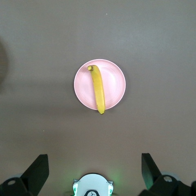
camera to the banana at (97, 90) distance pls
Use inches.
23.0in

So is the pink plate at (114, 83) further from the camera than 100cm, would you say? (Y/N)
N

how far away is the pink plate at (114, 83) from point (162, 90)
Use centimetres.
19.3cm

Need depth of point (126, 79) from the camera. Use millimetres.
613mm

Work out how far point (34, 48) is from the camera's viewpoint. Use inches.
23.5in

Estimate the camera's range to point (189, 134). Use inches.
26.0in

